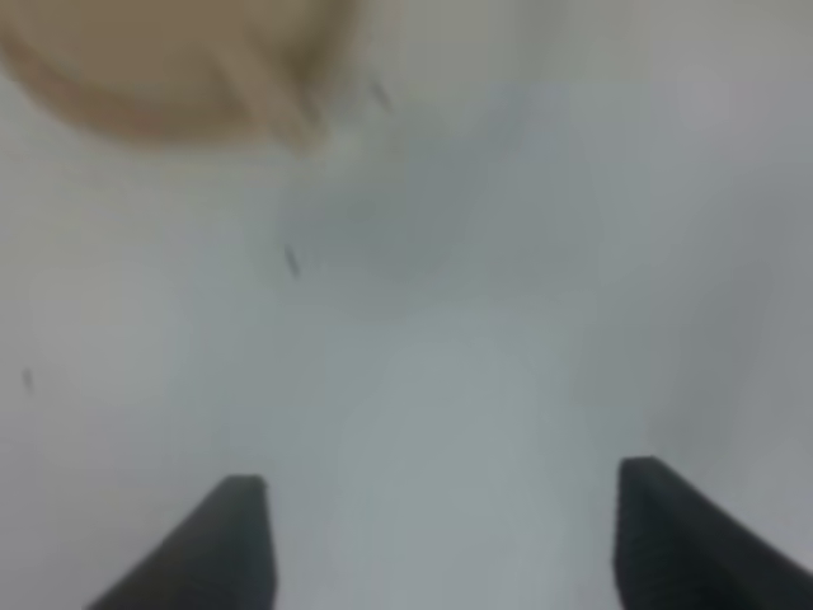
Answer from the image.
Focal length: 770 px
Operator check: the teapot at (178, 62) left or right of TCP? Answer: left
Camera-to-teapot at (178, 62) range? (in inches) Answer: approx. 9 in
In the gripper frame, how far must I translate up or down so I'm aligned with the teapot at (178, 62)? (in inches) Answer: 2 in up
